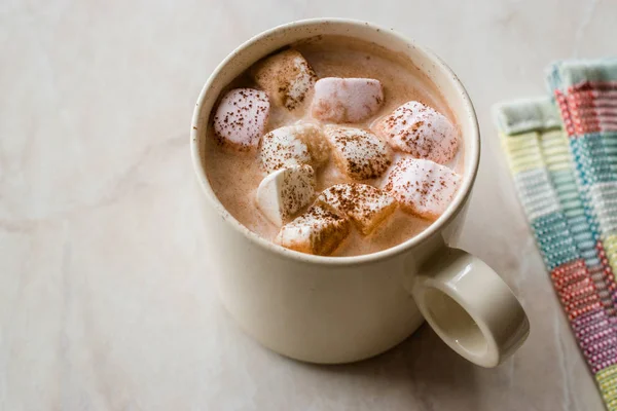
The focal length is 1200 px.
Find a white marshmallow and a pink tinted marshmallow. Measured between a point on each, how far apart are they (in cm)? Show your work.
White marshmallow: at (420, 133), depth ≈ 36.0 cm
Pink tinted marshmallow: at (347, 99), depth ≈ 36.7 cm
Offset across the image ≈ 2.4 cm
Depth offset = 36.7 - 36.0 = 0.7 cm
Distance = sqrt(offset across the image^2 + depth offset^2) = sqrt(2.4^2 + 0.7^2) = 2.5 cm
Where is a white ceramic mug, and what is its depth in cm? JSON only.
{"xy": [370, 281], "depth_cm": 33.6}
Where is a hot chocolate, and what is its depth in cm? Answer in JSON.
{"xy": [334, 149], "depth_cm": 35.9}
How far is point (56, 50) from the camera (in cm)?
46.2
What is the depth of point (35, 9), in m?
0.474
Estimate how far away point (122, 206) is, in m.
0.423
